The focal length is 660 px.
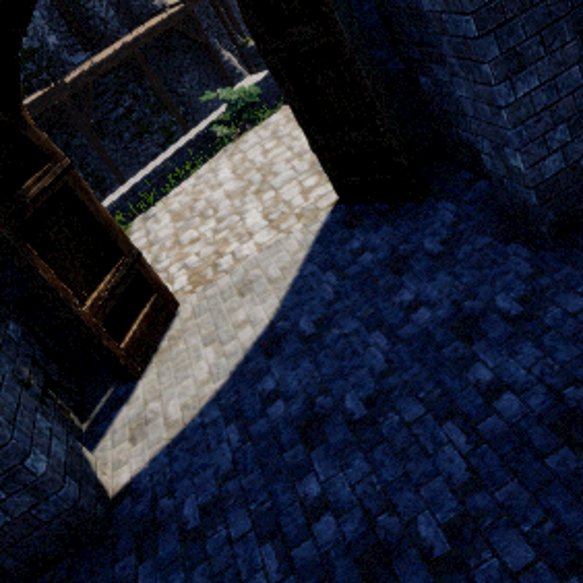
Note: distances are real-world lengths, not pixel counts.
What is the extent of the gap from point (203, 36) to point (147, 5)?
3.07 m

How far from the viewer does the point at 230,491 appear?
522 cm

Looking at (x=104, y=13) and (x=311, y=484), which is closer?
(x=311, y=484)

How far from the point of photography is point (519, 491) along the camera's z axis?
149 inches

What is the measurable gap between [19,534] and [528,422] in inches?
156

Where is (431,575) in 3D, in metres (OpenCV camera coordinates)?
(0.82, 1.65, 3.68)

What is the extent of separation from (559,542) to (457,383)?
1585mm

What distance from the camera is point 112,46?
27.7 m

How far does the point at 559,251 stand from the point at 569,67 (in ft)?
4.89

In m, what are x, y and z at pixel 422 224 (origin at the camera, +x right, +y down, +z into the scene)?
(1.45, -0.71, 7.03)

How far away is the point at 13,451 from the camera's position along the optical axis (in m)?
5.17

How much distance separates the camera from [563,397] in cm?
416

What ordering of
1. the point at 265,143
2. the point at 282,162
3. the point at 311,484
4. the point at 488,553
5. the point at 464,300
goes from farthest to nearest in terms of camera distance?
the point at 265,143
the point at 282,162
the point at 464,300
the point at 311,484
the point at 488,553

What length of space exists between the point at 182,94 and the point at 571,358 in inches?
1137

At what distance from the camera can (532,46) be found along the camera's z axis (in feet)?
15.9

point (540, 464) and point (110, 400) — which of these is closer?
point (540, 464)

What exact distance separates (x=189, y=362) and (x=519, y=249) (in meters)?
3.62

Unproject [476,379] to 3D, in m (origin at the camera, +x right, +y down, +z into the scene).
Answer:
(1.39, 0.66, 4.74)

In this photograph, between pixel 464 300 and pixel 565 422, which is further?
pixel 464 300

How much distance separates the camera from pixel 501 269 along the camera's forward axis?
565 centimetres

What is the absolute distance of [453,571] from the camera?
3622 mm

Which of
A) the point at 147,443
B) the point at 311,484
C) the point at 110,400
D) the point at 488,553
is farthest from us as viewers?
the point at 110,400

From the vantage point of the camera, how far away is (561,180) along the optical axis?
17.6ft
